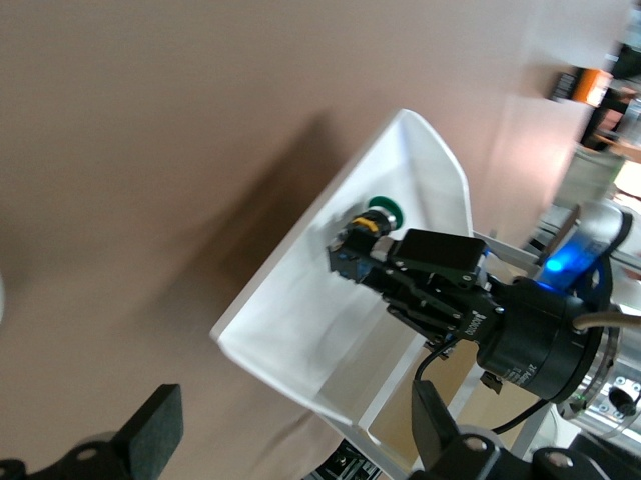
**Question:** What's the distance to pixel (133, 248) from the camera position? In cm, please.
**Answer:** 30.2

**Question:** What depth does the camera see pixel (84, 223) at? In cm, please.
**Answer:** 26.7

**Question:** What's the z-distance of pixel (106, 291) from the camera? In cm, please.
**Answer:** 30.0

**Question:** Tell me by how much pixel (476, 34) is farther from the camera than pixel (571, 273). In cm, please.
**Answer:** 22.5

**Question:** pixel (597, 42) or pixel (290, 348) nearer to camera
**Answer:** pixel (290, 348)

**Question:** In the actual world, pixel (597, 42) is how far from pixel (133, 248)? In cm, please.
**Answer:** 122.7

